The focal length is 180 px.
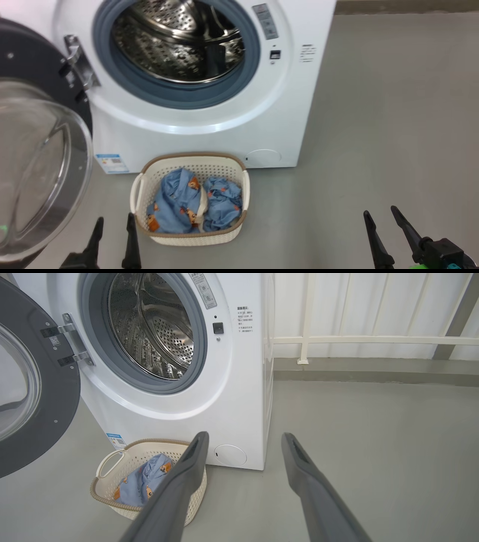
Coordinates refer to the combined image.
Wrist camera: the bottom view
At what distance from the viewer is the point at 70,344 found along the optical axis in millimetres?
445

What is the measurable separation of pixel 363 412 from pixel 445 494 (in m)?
0.41

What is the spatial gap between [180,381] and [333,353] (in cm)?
112.1

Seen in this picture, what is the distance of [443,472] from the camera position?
54.0 centimetres

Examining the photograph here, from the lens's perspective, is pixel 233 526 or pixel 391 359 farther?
pixel 391 359

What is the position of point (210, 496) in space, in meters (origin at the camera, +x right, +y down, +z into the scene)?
(-0.083, 0.266, 0.550)

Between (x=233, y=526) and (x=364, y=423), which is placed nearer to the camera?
(x=233, y=526)

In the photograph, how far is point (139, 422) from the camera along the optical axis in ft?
1.87

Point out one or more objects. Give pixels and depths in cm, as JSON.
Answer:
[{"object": "white railing", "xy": [374, 340], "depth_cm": 104.1}]

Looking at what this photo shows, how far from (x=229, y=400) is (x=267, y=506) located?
31.1 centimetres

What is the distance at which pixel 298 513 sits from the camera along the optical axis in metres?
0.48

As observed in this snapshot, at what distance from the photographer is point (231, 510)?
51.0 cm

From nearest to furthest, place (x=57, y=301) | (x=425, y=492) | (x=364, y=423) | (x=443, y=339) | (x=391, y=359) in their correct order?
(x=57, y=301)
(x=425, y=492)
(x=364, y=423)
(x=443, y=339)
(x=391, y=359)

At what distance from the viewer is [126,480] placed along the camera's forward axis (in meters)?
0.53

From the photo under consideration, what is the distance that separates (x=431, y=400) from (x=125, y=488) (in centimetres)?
132.3

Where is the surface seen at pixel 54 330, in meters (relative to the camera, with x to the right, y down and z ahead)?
(-0.432, -0.181, 0.415)

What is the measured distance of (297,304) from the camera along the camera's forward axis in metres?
1.05

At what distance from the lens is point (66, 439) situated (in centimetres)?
83.7
